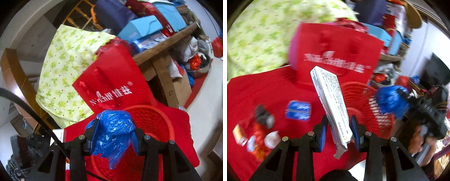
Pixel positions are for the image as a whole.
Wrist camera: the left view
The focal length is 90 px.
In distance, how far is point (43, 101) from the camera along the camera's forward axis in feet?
3.402

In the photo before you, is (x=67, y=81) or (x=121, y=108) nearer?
(x=121, y=108)

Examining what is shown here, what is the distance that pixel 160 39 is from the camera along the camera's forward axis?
0.369 metres

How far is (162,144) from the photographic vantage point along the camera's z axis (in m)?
0.068

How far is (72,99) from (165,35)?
1.264 meters

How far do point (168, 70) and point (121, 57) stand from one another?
385 mm

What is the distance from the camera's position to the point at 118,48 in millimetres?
231

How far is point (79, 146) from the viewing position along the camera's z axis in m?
0.063

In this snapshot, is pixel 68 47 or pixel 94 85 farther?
pixel 68 47

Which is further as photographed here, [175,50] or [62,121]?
[62,121]

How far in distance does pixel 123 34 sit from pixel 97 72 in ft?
1.271

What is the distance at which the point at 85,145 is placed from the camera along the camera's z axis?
7.0 centimetres

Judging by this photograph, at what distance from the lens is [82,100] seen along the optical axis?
1.092 metres

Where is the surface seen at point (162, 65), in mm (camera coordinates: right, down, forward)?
(291, -192, 421)

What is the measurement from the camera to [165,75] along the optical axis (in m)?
0.444

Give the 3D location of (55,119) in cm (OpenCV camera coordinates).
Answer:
(-93.1, 35.2, 114.3)

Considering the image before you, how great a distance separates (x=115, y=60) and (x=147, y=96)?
0.168m
